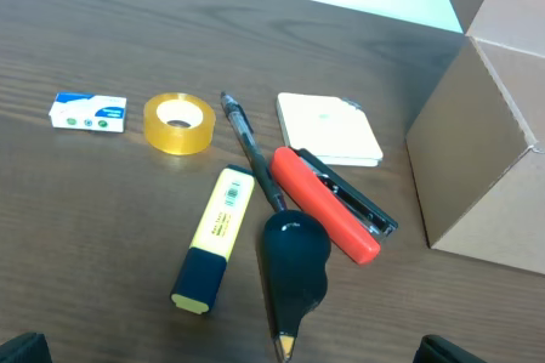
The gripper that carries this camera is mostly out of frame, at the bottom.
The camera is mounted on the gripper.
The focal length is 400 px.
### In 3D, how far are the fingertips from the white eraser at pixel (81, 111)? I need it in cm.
Around 25.2 centimeters

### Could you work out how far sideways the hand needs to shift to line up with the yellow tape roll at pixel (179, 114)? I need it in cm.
3.9 centimeters to the left

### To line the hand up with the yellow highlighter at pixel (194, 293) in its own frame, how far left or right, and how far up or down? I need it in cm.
1.8 centimeters to the left; 6.0 centimeters down

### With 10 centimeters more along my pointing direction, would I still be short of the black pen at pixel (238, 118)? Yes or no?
Yes

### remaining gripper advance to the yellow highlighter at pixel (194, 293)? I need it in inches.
Around 4.1 inches

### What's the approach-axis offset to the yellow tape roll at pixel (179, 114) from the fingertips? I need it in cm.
Around 24.4 centimeters

